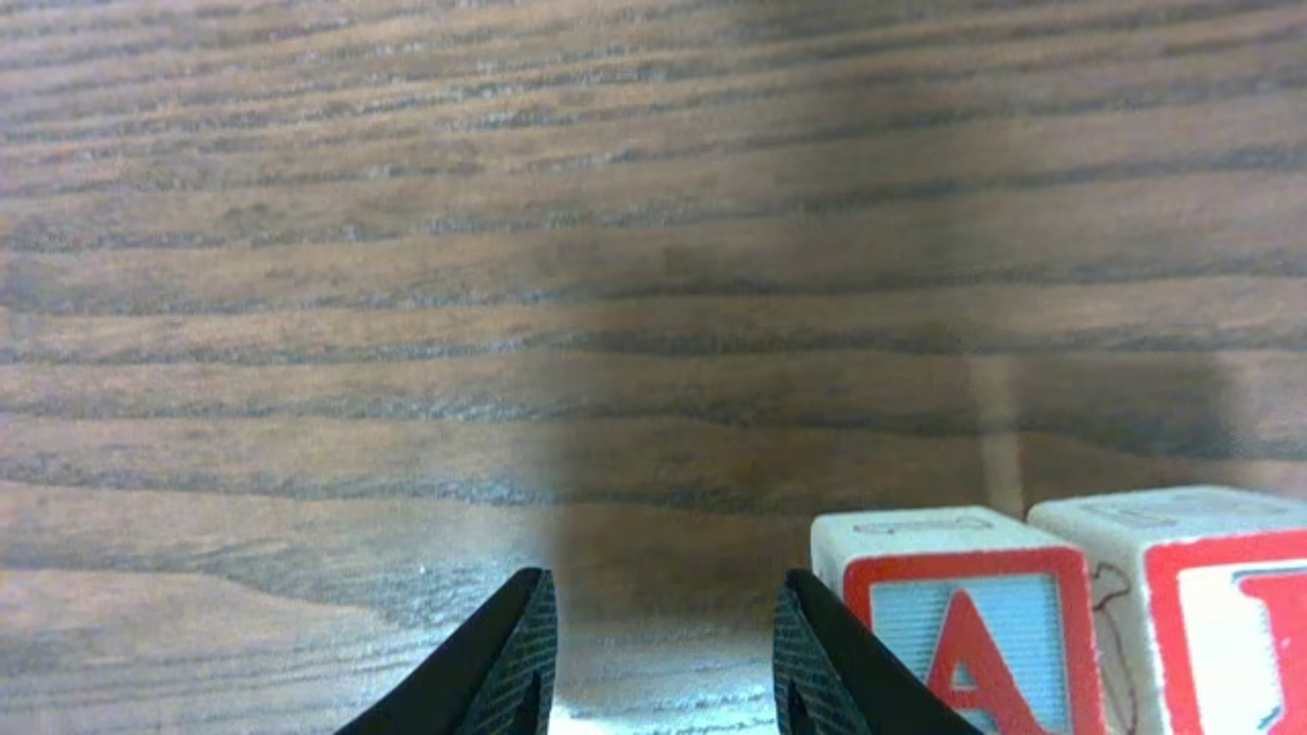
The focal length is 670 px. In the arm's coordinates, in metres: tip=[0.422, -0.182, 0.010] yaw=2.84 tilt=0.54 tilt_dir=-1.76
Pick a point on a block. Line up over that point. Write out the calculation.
Block: pixel (964, 584)
Spot straight below the gripper: (660, 574)
Gap right in the picture ≈ 0.039 m
Gap up in the picture ≈ 0.007 m
Picture right, in the arm's axes = (cos(yaw), sin(yaw)) = (cos(2.84), sin(2.84)) = (-0.955, 0.297)
Picture up, in the arm's axes = (-sin(yaw), cos(yaw)) = (-0.297, -0.955)
Move = gap right * picture right + gap up * picture up = 0.039 * (-0.955, 0.297) + 0.007 * (-0.297, -0.955) = (-0.039, 0.005) m
New position = tip + move = (0.422, -0.182) + (-0.039, 0.005) = (0.383, -0.177) m
Distance to move = sqrt((-0.039)^2 + 0.005^2) = 0.039 m
Lined up before the move (within 0.02 m)? 0.039 >= 0.02, so no
